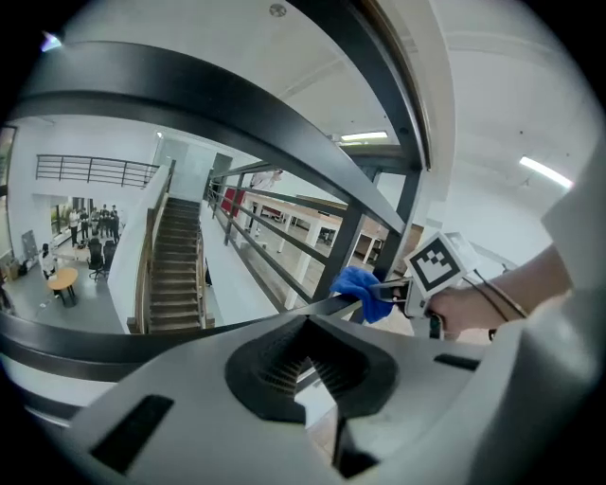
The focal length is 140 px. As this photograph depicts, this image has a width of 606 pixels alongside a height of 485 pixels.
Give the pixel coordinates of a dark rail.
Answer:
(285, 314)

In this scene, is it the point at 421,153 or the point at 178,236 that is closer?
the point at 421,153

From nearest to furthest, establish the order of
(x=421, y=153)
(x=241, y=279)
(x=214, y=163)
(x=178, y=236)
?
1. (x=421, y=153)
2. (x=241, y=279)
3. (x=178, y=236)
4. (x=214, y=163)

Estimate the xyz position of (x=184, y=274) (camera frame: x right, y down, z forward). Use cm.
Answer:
(-321.1, 78.2, 307.5)

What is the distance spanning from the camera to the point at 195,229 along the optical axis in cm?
391.6

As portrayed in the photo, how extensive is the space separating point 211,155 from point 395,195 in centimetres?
782.6

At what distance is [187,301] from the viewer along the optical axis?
281.8cm

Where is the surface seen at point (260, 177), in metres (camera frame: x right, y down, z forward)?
(-0.941, -1.402, 2.762)

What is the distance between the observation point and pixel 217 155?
18.566 feet

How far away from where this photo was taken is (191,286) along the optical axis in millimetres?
3060

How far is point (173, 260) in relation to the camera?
3.048 metres

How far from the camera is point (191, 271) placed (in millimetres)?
3250

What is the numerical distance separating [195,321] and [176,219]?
3.172 m

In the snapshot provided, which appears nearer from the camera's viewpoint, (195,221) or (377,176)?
(377,176)

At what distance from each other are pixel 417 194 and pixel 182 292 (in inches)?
173.30

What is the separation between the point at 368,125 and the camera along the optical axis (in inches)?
111.34

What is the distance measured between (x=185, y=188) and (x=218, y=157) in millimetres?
2144

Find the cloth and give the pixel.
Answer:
[360,285]

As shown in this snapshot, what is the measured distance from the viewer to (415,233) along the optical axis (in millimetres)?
3234
